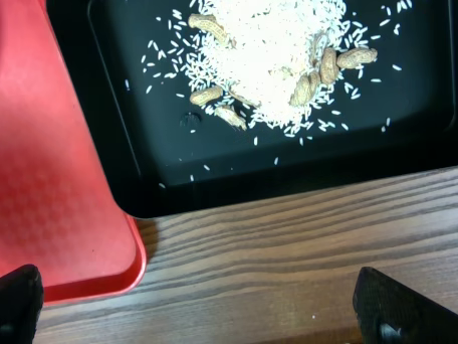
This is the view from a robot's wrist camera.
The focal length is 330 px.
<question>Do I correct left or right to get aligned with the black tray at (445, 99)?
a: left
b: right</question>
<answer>b</answer>
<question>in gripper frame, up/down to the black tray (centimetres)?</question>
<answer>Up 1.7 centimeters.</answer>
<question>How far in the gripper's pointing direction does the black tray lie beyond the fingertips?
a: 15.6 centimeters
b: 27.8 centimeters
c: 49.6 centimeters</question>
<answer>a</answer>
